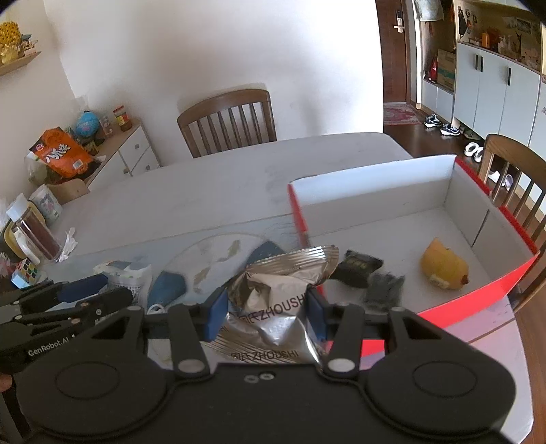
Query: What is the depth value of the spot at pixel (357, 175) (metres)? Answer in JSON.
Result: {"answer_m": 0.326}
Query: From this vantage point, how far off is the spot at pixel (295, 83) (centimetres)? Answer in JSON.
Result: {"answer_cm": 109.1}
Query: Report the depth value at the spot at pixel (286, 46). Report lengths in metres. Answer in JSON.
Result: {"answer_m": 0.951}
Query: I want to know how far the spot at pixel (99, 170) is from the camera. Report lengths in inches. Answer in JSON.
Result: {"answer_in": 32.0}
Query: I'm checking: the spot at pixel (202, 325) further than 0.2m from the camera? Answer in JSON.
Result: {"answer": false}
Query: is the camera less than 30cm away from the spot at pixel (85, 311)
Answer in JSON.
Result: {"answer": true}
